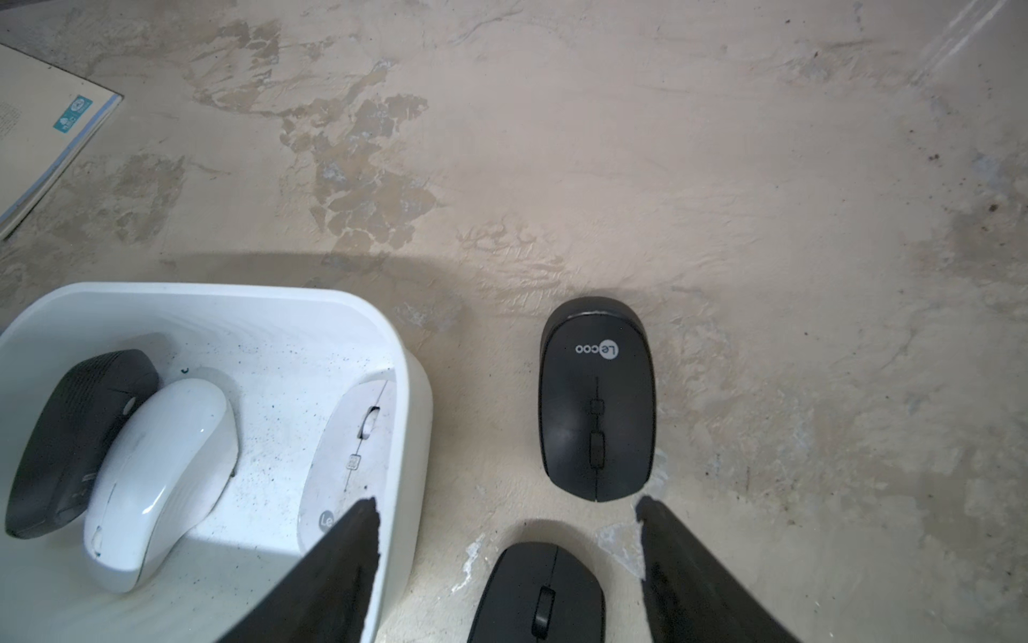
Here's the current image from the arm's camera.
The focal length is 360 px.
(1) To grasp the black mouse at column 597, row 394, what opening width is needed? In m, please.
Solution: Approximately 0.057 m
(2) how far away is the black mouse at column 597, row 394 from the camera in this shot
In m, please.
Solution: Approximately 0.179 m
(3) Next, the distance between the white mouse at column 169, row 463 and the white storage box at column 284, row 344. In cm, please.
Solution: Approximately 8.2 cm
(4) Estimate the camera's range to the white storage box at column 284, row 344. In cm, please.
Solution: Approximately 24.4 cm
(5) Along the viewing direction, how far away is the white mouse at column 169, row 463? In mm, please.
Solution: Approximately 203 mm
